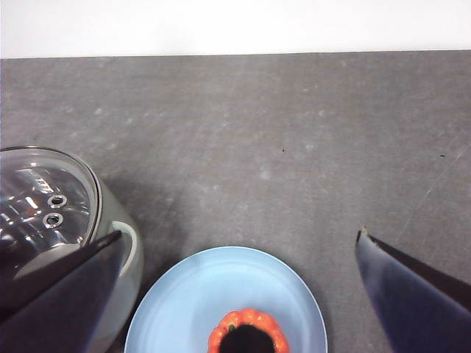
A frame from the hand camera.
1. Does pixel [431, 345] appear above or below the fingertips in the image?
below
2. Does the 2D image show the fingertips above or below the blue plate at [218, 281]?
above
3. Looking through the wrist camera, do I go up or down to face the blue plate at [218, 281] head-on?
down
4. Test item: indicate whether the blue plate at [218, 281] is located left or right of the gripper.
left
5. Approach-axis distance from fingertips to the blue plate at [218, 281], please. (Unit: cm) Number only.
19.9
